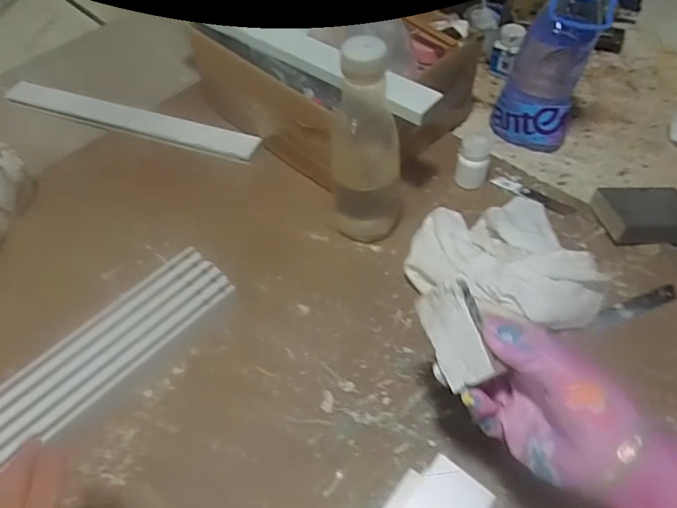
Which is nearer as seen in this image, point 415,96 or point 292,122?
point 415,96

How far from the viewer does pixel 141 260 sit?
0.584 m

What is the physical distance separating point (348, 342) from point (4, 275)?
41.3cm

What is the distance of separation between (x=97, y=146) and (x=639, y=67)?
0.855m

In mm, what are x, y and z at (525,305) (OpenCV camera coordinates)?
(184, 50, 482)

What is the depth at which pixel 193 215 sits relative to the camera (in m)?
0.618

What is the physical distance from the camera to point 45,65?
2.626 feet

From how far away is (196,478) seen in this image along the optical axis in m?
0.428

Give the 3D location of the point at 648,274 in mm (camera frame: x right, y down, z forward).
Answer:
(334, 22, 527)

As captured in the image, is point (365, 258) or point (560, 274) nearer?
point (560, 274)

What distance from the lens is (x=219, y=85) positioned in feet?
2.212

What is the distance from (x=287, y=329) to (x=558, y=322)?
27.1cm

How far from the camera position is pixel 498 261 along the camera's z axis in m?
0.508

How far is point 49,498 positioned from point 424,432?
0.291 m

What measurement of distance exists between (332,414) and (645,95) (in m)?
0.682

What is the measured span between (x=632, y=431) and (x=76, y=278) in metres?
0.556

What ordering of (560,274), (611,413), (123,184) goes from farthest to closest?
(123,184)
(560,274)
(611,413)

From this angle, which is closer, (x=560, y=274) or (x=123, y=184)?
(x=560, y=274)

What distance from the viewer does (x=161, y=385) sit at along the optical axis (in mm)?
481

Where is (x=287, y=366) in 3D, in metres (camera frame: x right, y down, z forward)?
(-0.051, 0.112, 0.487)

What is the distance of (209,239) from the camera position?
1.954 ft

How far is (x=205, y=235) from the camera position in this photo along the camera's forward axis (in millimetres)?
601

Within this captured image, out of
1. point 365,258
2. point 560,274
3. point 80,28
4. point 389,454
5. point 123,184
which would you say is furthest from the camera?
point 80,28
